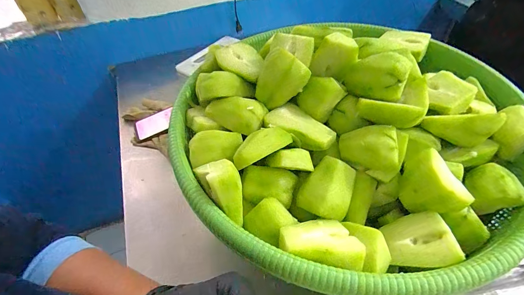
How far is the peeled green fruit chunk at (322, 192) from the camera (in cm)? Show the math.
Endpoints: (341, 160), (316, 215)
Actual size ≈ 7.3 cm
Size in pixels = √((341 − 316)² + (215 − 160)²) = 60 px
Focal length ≈ 280 px
Depth = focal length × actual size ÷ size in pixels = 280 × 7.3 ÷ 60 = 34.1 cm
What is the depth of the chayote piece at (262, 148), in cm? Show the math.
Endpoints: (233, 164), (290, 134)
Actual size ≈ 7.8 cm
Size in pixels = √((290 − 233)² + (164 − 134)²) = 64 px
Depth = focal length × actual size ÷ size in pixels = 280 × 7.8 ÷ 64 = 34.1 cm
